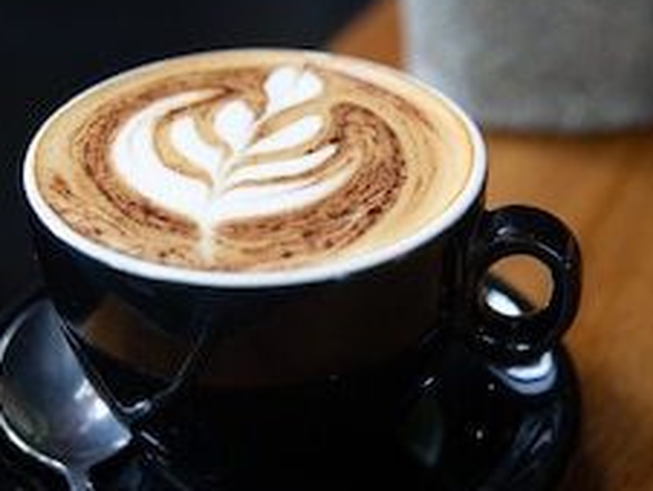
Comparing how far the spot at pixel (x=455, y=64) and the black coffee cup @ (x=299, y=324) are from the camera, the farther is the spot at pixel (x=455, y=64).
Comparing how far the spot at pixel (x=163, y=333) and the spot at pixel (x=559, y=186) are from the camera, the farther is the spot at pixel (x=559, y=186).
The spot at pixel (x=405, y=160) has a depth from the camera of 529 mm.
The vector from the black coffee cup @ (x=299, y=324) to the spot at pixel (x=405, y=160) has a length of 59 mm.
